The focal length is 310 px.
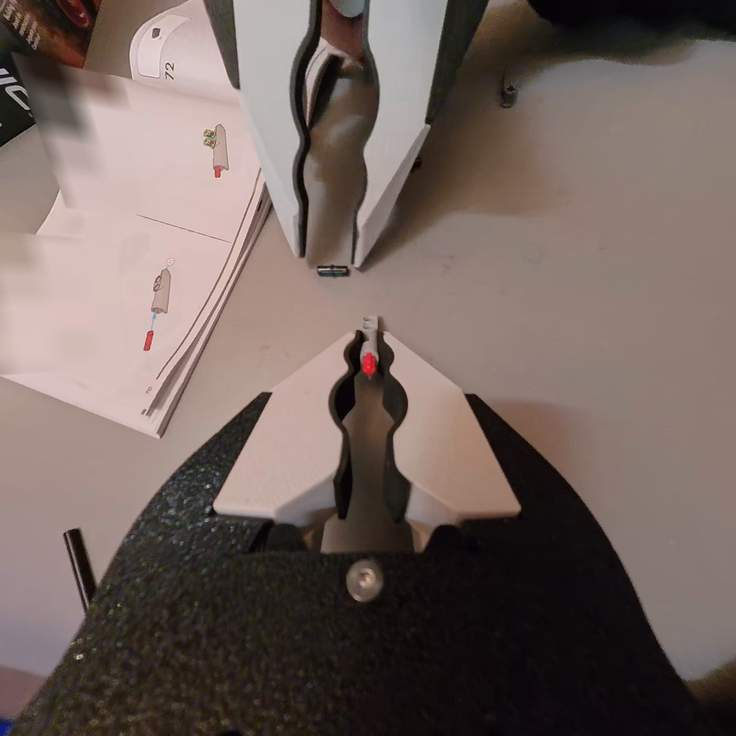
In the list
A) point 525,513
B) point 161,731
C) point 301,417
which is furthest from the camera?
point 301,417

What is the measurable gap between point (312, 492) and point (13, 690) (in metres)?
0.18

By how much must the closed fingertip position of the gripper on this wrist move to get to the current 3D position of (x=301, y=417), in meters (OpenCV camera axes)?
(-0.019, 0.028, -0.065)

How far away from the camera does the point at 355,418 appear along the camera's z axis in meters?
0.14

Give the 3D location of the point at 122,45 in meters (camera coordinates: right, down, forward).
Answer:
(-0.178, -0.233, 0.223)

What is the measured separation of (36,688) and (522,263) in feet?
0.94

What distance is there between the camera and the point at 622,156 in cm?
16.9

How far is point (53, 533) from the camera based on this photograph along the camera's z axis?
142 mm

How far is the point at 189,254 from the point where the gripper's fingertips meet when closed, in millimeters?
112

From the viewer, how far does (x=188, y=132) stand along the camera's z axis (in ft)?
0.57

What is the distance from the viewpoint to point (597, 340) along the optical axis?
5.74 inches

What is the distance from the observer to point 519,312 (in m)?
0.15

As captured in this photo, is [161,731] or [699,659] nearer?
[161,731]

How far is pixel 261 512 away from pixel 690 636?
0.17 metres

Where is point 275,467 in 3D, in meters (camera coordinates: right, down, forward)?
(-0.022, 0.023, 0.073)

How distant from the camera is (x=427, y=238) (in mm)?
166

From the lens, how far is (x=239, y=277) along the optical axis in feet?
0.56

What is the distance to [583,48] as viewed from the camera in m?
0.19

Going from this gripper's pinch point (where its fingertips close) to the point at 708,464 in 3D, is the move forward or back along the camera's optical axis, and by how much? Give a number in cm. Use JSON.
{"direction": "back", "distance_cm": 2.3}

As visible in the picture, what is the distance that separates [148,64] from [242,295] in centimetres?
17.0

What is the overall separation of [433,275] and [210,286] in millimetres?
119

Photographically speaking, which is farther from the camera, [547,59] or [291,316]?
[547,59]

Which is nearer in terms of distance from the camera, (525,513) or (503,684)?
(503,684)

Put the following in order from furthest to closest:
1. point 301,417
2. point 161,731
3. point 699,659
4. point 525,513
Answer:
1. point 699,659
2. point 301,417
3. point 525,513
4. point 161,731

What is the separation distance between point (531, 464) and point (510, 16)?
0.29 m

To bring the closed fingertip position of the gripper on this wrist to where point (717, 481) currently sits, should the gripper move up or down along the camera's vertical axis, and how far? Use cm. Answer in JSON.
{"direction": "down", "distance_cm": 6.1}

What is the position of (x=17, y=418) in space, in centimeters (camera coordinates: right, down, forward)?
(-17.8, 2.6, 15.7)
